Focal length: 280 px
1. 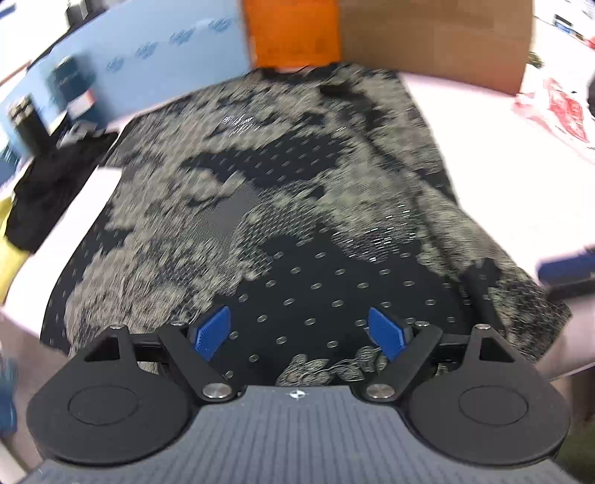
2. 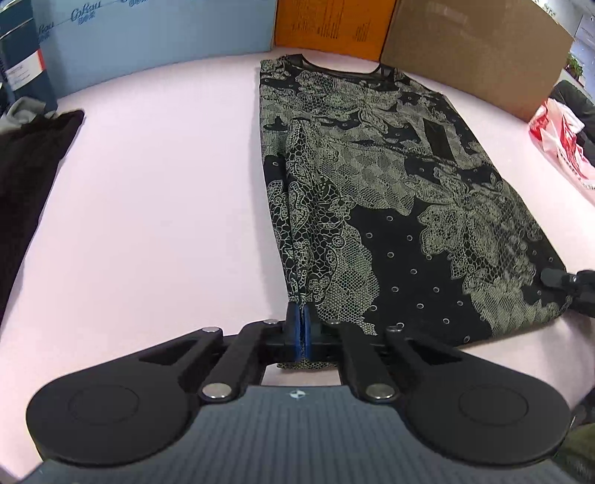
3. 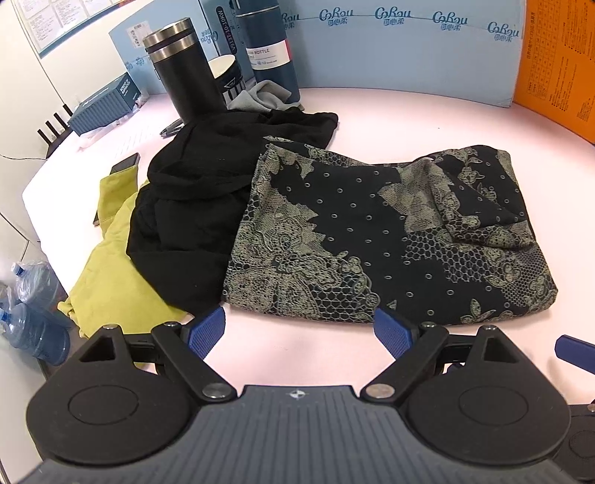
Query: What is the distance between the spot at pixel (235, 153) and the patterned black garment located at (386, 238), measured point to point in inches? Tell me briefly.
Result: Just about 7.2 inches.
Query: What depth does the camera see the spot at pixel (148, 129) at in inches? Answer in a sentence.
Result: I'd estimate 20.8 inches.
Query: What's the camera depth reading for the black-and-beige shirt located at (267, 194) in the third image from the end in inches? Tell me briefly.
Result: Close to 10.8 inches.
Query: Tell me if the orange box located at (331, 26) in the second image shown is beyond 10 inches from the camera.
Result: Yes.
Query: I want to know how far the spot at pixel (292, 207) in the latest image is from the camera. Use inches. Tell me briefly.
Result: Looks like 10.5 inches.
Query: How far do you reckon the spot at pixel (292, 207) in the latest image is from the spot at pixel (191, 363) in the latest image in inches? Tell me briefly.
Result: Somewhere around 8.2 inches.
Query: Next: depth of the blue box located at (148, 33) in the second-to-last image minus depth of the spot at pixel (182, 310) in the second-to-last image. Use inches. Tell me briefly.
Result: By about 4.2 inches.
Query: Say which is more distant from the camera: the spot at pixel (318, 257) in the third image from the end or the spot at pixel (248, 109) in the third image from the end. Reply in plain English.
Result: The spot at pixel (248, 109) in the third image from the end.
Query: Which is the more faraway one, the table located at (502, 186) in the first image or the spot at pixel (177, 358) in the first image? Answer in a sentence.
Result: The table located at (502, 186) in the first image is the farther one.
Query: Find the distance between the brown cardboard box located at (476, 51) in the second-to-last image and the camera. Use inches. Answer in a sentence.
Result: It's roughly 13.1 inches from the lens.
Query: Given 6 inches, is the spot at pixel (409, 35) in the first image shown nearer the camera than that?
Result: No.
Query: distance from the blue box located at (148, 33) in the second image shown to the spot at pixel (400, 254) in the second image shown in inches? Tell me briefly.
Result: Roughly 17.7 inches in a straight line.
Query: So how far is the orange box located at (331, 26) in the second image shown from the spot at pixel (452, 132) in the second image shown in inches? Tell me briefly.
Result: 10.6 inches or so.
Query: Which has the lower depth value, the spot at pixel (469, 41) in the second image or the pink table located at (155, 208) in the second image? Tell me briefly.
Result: The pink table located at (155, 208) in the second image.
